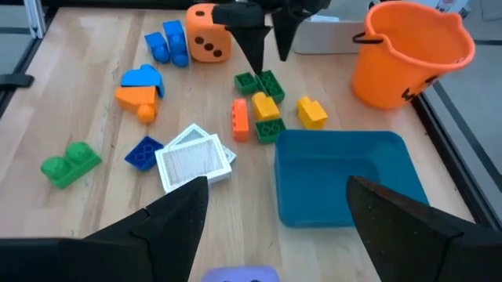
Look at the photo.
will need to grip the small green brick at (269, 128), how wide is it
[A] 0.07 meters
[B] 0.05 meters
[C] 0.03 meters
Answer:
B
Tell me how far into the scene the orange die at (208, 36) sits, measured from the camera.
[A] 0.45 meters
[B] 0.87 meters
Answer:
A
